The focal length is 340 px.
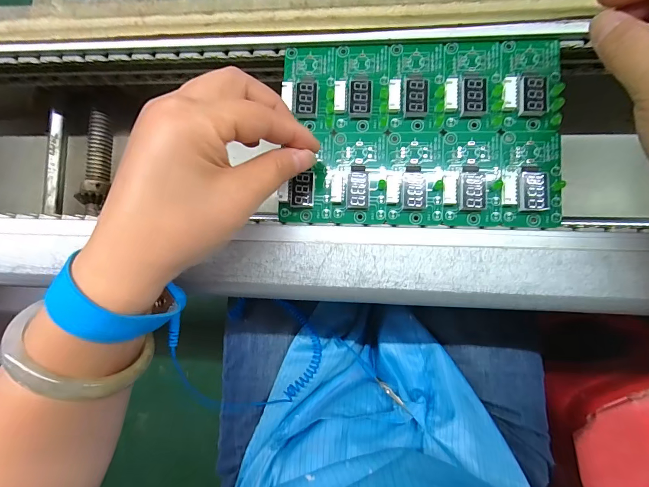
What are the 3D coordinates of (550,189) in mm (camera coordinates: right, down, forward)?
(144, -35, 220)

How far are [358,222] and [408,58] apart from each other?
118mm

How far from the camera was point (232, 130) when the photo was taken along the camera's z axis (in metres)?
0.16

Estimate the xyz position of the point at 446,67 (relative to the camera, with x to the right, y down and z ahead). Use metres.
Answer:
(0.083, -0.120, 0.234)

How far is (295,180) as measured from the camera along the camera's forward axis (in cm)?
23.1

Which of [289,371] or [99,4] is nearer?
[99,4]

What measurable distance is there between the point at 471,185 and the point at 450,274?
2.40 inches

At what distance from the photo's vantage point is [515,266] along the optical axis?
0.21 m

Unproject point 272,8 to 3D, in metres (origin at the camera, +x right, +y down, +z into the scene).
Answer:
(-0.035, -0.159, 0.234)

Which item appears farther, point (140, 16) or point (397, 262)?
point (140, 16)

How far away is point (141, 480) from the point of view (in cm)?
105.8

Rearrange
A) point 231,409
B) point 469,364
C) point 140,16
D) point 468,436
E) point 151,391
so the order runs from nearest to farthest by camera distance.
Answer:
point 140,16
point 468,436
point 469,364
point 231,409
point 151,391

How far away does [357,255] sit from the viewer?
220 millimetres

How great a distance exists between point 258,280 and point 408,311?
24.2 cm

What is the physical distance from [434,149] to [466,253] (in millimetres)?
72

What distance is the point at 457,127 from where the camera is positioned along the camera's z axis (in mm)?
231

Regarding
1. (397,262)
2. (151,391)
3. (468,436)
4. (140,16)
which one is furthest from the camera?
(151,391)

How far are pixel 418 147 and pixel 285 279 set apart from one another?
12.5 centimetres

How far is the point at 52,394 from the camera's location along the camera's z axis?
0.536 ft

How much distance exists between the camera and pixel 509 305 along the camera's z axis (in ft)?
0.69

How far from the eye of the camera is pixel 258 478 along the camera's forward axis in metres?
0.33

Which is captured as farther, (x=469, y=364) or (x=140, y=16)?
(x=469, y=364)

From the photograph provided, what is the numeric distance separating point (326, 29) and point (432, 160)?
0.12 metres
